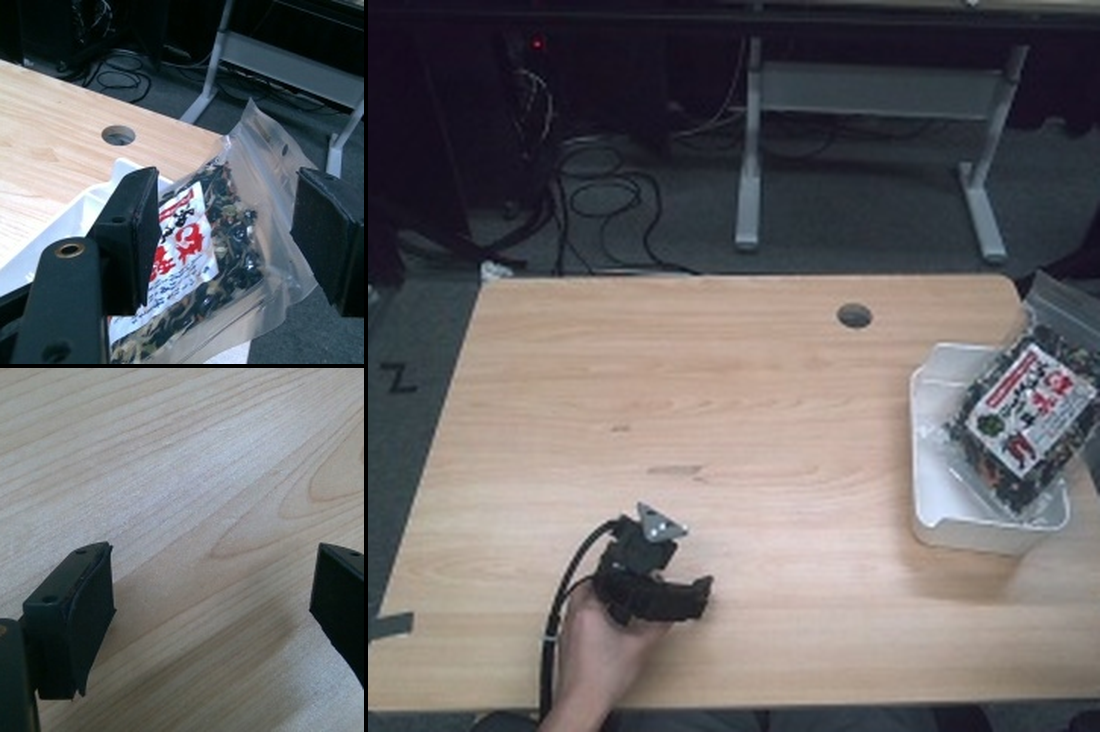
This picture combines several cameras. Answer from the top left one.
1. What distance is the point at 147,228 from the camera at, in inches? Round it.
About 3 in.
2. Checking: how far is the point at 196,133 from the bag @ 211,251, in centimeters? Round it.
About 36 cm.
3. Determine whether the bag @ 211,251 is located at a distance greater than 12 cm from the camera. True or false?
True.
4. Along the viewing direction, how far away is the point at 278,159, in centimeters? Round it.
About 21 cm.
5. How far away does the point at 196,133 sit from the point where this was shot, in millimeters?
About 531 mm.
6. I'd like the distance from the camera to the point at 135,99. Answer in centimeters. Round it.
About 169 cm.
